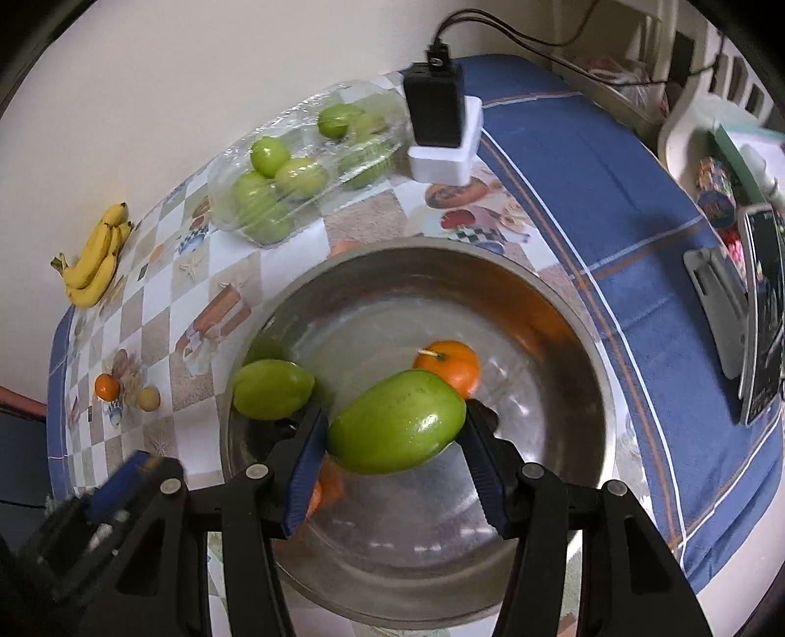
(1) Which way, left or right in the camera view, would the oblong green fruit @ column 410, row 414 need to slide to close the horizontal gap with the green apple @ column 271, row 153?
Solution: left
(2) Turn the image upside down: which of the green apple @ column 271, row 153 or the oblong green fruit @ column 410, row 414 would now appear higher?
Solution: the oblong green fruit
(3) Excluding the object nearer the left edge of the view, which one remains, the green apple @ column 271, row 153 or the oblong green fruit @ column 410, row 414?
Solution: the oblong green fruit
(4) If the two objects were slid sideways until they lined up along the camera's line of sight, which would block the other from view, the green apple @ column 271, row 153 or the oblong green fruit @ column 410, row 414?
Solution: the oblong green fruit
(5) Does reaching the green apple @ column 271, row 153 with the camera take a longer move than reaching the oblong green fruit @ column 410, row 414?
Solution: yes
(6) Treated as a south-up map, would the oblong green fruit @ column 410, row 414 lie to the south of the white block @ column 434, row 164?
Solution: no
